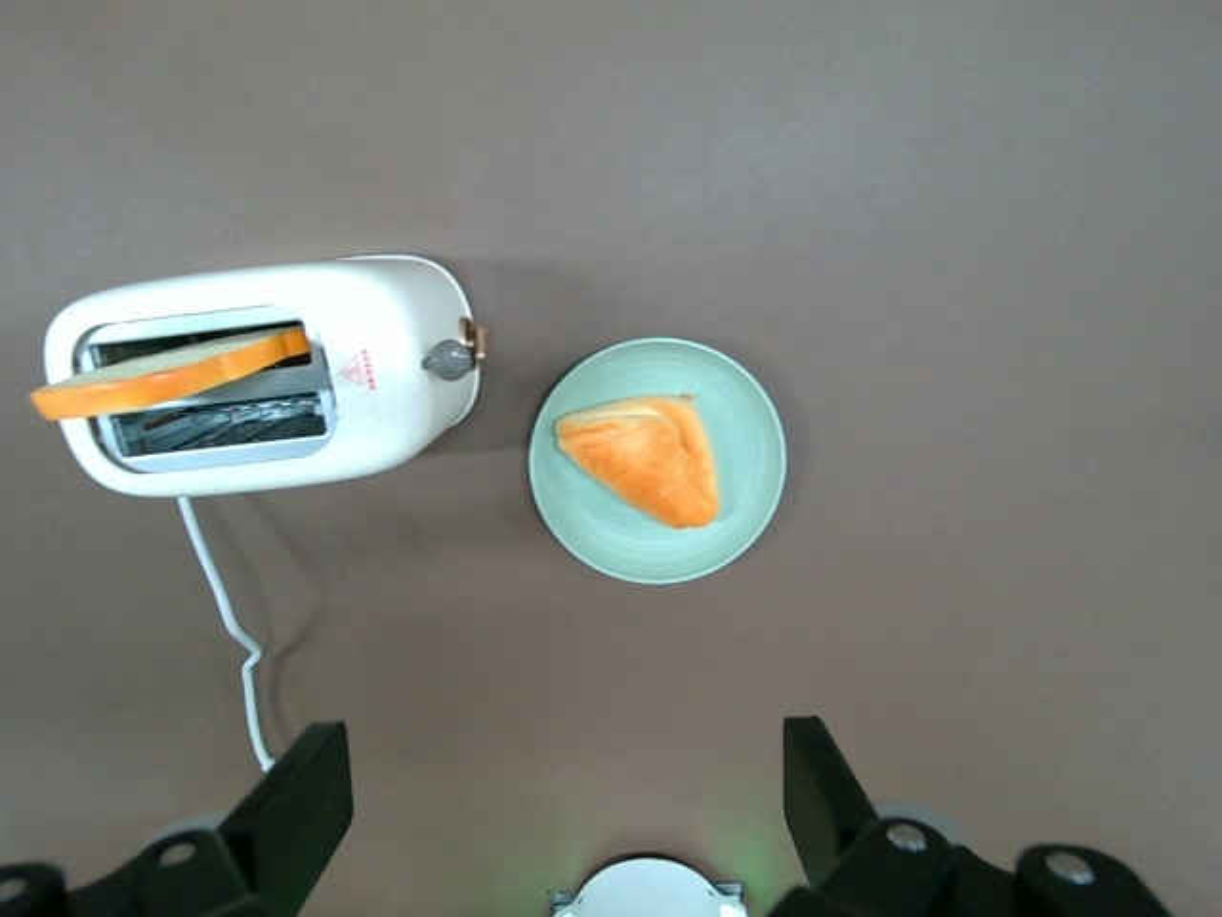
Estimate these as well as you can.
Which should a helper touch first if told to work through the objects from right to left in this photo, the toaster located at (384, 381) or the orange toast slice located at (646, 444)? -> the orange toast slice
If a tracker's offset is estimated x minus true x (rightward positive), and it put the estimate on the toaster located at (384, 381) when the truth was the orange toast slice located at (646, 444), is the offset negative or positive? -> negative
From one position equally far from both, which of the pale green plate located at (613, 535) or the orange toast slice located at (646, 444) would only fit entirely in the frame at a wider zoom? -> the pale green plate
